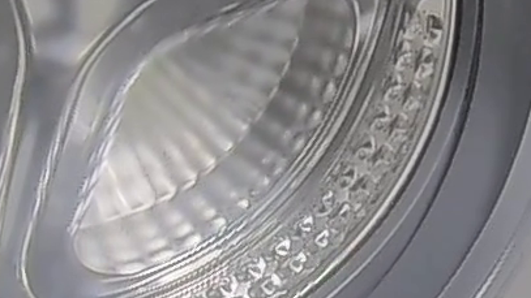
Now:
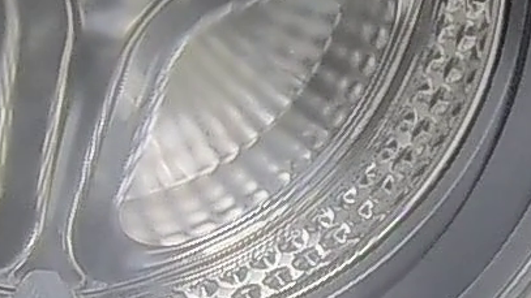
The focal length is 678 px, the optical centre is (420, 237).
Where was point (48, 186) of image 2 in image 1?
[2, 214]
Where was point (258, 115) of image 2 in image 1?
[217, 141]
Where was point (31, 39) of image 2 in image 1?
out of view
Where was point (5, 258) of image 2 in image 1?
out of view
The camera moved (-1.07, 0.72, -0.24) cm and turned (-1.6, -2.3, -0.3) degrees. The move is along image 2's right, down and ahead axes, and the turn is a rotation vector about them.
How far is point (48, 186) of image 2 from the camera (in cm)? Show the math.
Same point in image 1: (2, 214)
Lens distortion: too large to triangulate
Estimated depth ≈ 44.7 cm
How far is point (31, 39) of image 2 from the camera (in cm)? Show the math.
Same point in image 1: out of view, so can't triangulate
Estimated depth ≈ 39.1 cm
